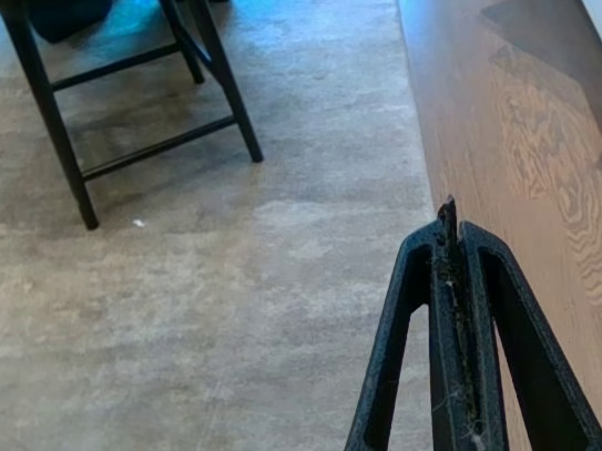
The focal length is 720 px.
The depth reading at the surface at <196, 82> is 2.0 metres.
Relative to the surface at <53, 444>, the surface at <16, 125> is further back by 0.6 metres.
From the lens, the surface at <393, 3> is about 2.1 metres away.
